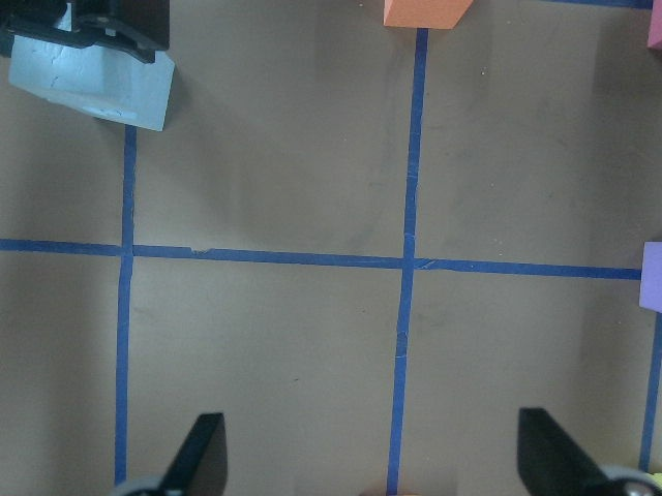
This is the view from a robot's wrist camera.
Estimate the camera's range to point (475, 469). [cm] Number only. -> 44.3
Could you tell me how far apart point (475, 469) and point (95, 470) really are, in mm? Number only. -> 344
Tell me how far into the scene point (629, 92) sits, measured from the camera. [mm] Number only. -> 421
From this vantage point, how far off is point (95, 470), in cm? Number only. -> 42.9
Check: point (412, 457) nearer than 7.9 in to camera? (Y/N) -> N
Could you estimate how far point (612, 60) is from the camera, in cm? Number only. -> 41.8
